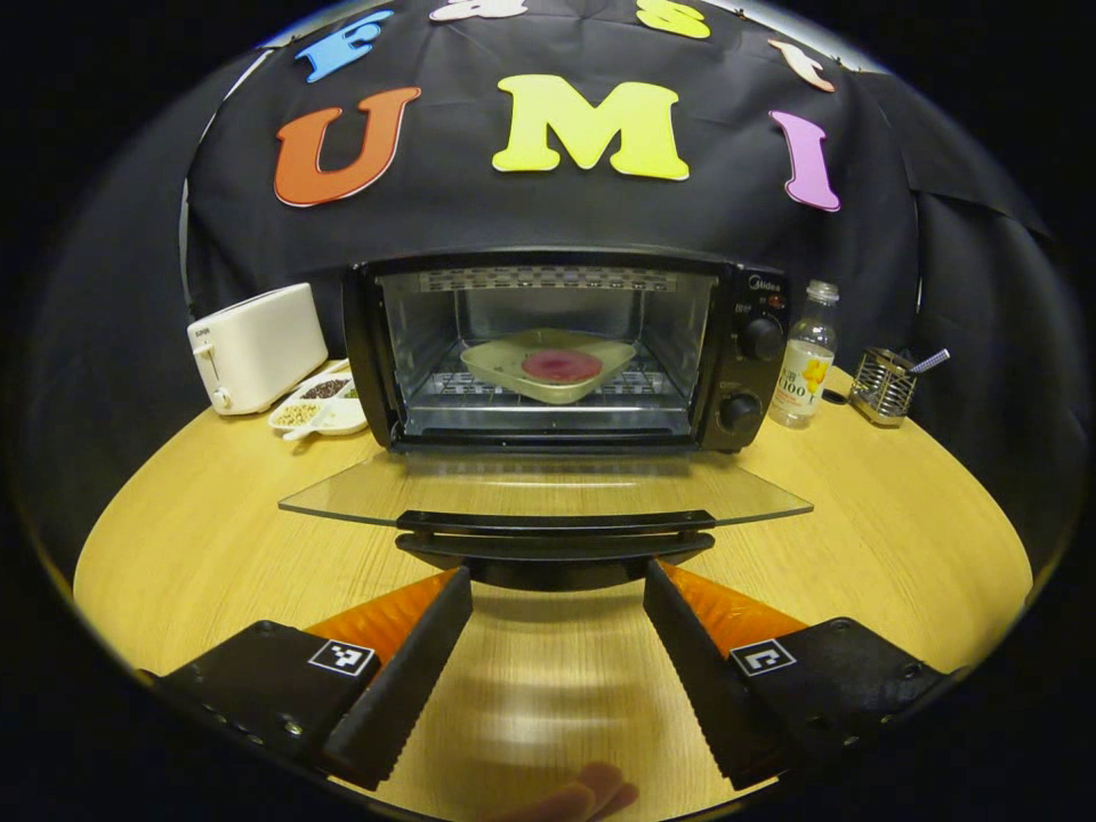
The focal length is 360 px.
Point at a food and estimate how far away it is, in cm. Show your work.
Location: (559, 367)
Edge pixels: (522, 365), (601, 365)
Apparent span = 601 - 522 = 79 px
Physical span ≈ 7.5 cm
Distance = focal length × physical span / apparent span = 360 × 7.5 / 79 = 34.2 cm
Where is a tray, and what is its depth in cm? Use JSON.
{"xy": [493, 357], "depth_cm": 35.5}
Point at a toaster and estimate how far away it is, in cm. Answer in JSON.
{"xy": [260, 349], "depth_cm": 34.0}
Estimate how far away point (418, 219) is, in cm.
47.5
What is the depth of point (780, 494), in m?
0.27
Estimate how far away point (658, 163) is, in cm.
45.3
